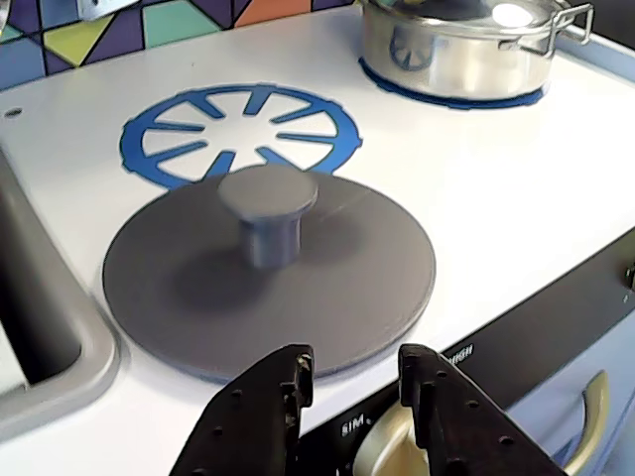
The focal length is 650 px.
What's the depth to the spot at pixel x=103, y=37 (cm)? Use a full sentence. The z-distance from the camera to the spot at pixel x=103, y=37 is 34 centimeters.
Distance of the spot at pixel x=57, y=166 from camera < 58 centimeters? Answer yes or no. Yes
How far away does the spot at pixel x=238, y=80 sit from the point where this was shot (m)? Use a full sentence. The depth of the spot at pixel x=238, y=80 is 0.32 meters.
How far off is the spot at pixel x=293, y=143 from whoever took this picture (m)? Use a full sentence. Measured from the camera, the spot at pixel x=293, y=143 is 0.26 meters away.
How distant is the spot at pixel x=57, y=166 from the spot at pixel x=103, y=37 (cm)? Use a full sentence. In the real scene, the spot at pixel x=103, y=37 and the spot at pixel x=57, y=166 are separated by 13 centimeters, point to point.
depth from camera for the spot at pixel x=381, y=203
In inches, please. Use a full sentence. From the lens, the spot at pixel x=381, y=203 is about 9 inches away.
